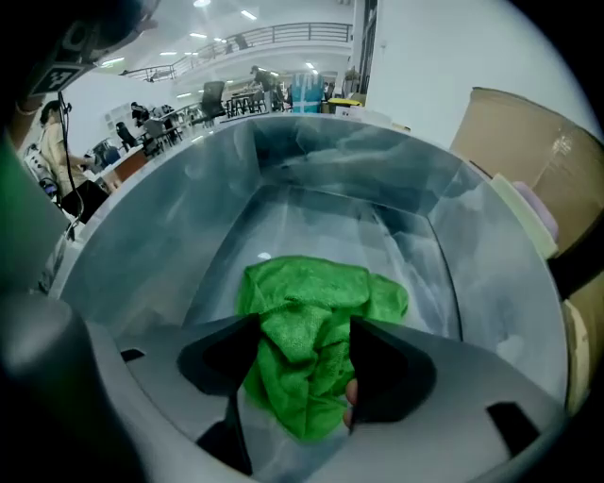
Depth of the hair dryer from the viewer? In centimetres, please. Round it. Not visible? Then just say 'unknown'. unknown
Find the green towel and give the pixel. Not visible? Then just say 'unknown'. (316, 283)
Work out how far pixel (258, 176) is from the camera's viewpoint. In centimetres, please. Round it. 23 cm from the camera.
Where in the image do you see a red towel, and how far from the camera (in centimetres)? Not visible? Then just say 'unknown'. unknown
How much distance separates the camera from pixel (323, 365)? In centimetres, please. Round it. That's 9 cm.
